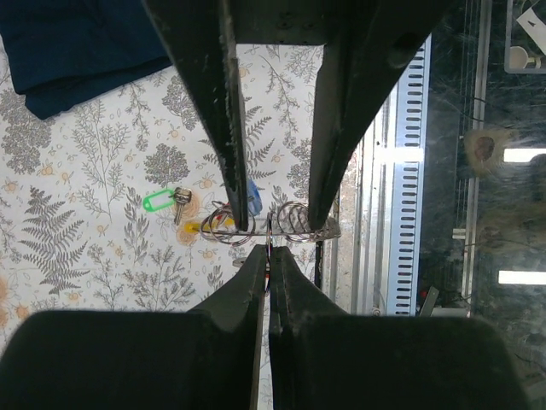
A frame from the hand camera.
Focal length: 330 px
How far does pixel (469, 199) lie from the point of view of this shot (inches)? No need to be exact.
17 inches
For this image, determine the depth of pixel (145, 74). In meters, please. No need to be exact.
0.44 meters
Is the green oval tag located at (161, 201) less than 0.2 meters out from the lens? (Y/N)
N
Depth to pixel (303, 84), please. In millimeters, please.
439 millimeters
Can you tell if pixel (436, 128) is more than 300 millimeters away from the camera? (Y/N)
Y
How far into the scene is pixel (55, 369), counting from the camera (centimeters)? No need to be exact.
3 centimeters
